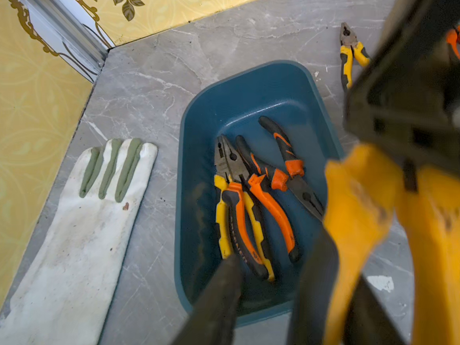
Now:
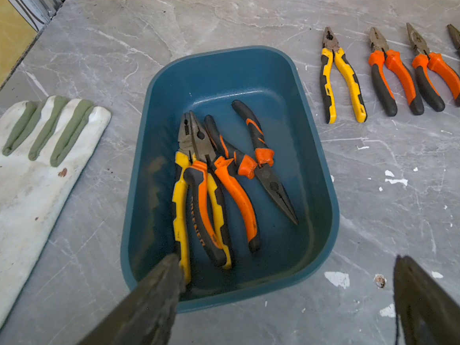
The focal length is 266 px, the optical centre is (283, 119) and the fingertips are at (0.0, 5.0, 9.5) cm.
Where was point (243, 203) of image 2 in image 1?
[279, 217]
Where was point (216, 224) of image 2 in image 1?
[256, 239]
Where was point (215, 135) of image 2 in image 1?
[246, 154]
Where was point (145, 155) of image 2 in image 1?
[187, 182]
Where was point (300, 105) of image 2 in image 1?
[319, 112]
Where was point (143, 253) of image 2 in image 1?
[195, 275]
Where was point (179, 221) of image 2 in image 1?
[224, 241]
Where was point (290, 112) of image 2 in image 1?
[314, 119]
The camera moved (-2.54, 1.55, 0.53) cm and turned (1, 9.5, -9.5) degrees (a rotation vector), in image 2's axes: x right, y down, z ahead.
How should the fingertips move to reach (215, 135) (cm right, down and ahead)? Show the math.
Match in image 1: (246, 154)
Lens distortion: small
Corrected for the turn = (246, 154) rotated by (-1, -9.5, 9.5) degrees = (194, 150)
Shift in x = 194 - 215 = -21 px
Pixels from centre = 194 - 283 = -89 px
Depth = (focal length × move right - pixels from centre × move ahead) / shift = (266 × (-2.54) - (-89) × 0.53) / (-21) = (-675.64 - (-47.17)) / (-21) = -628.47 / (-21) = 29.9 cm
Right of the camera = (x - centre x) × depth / focal length = (215 - 283) × 29.9 / 266 = -7.6 cm
Down from the camera = (y - centre y) × depth / focal length = (135 - 119) × 29.9 / 266 = 1.8 cm
Offset = (right, down, depth) - fingertips = (-7.6, 1.8, 29.9) - (0.0, 5.0, 9.5) = (-7.6, -3.2, 20.4) cm
If I closed now, would that point be between the fingertips? no
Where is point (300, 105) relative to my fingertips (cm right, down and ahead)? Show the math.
Match in image 1: (319, 112)
Lens distortion: small
Corrected for the turn = (319, 112) rotated by (-1, -9.5, 9.5) degrees = (275, 119)
Shift in x = 275 - 300 = -25 px
Pixels from centre = 275 - 283 = -8 px
Depth = (focal length × move right - pixels from centre × move ahead) / shift = (266 × (-2.54) - (-8) × 0.53) / (-25) = (-675.64 - (-4.24)) / (-25) = -671.4 / (-25) = 26.9 cm
Right of the camera = (x - centre x) × depth / focal length = (300 - 283) × 26.9 / 266 = 1.7 cm
Down from the camera = (y - centre y) × depth / focal length = (105 - 119) × 26.9 / 266 = -1.4 cm
Offset = (right, down, depth) - fingertips = (1.7, -1.4, 26.9) - (0.0, 5.0, 9.5) = (1.7, -6.4, 17.4) cm
If I closed now, would that point be between the fingertips? no
